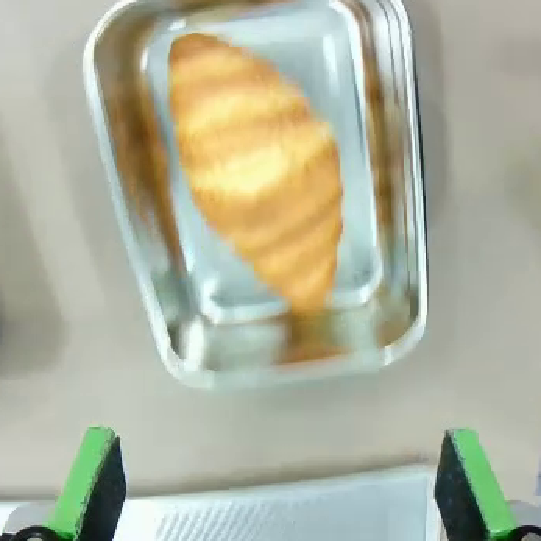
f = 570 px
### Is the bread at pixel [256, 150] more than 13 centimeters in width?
no

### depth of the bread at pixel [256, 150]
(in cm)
23.0 centimeters

